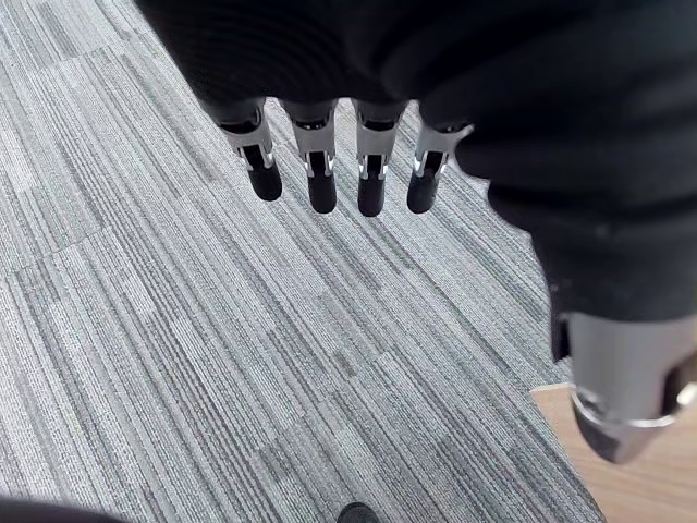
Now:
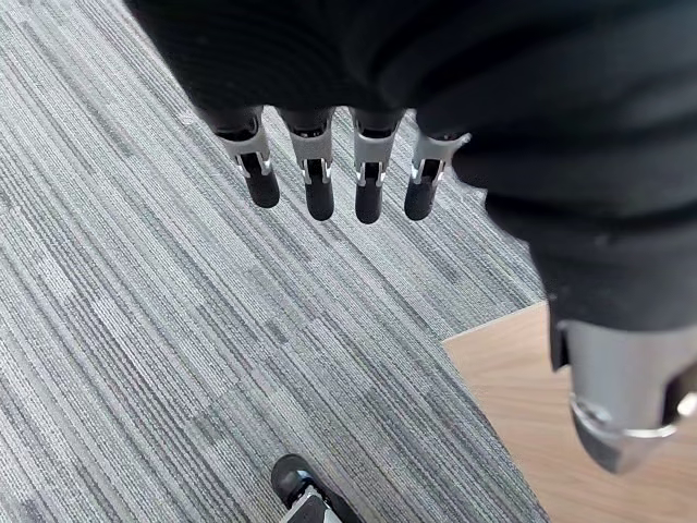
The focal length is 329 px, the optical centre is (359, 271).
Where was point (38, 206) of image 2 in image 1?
[128, 226]
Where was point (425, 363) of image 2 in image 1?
[507, 412]
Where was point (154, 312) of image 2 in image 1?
[227, 335]
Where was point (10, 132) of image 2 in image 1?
[106, 156]
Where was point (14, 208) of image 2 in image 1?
[106, 228]
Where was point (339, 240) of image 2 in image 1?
[410, 268]
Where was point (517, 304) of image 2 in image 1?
hidden
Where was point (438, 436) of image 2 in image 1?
[523, 500]
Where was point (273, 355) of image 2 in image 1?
[341, 389]
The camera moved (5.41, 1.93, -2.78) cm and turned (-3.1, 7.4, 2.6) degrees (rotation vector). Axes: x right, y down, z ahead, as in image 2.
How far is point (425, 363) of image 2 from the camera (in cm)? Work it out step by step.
Same point in image 1: (507, 412)
Lens distortion: small
Without the rotation = (507, 412) rotated by (3.1, -7.4, -2.6) degrees = (461, 380)
Disparity in x = 461 - 425 = 36 px
Pixels from centre = 461 - 359 = 102 px
Depth = (focal length * move right - pixels from centre * move ahead) / disparity = (329 * 5.41 - 102 * (-2.78)) / 36 = (1779.89 - (-283.56)) / 36 = 2063.45 / 36 = 57.3 cm
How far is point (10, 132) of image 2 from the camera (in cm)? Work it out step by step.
Same point in image 1: (106, 156)
Lens distortion: small
Without the rotation = (106, 156) rotated by (3.1, -7.4, -2.6) degrees = (17, 134)
Disparity in x = 17 - 10 = 7 px, too small to triangulate
Depth by eye ≈ 57.2 cm
